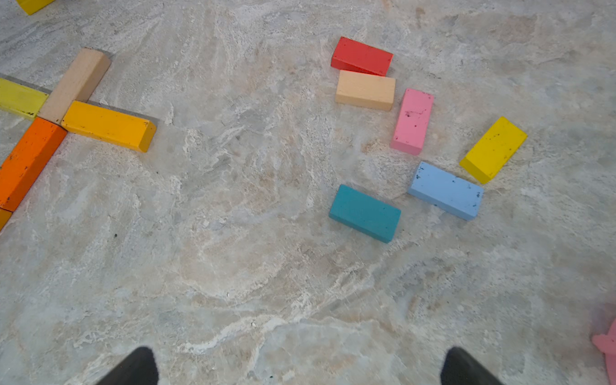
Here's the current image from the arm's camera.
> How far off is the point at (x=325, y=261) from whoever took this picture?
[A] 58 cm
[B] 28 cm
[B]
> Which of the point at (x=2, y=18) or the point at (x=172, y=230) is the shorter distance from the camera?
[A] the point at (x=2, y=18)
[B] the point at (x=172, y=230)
[B]
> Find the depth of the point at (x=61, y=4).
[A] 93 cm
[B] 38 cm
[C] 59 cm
[B]
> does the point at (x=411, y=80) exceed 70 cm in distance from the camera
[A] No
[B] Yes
[A]
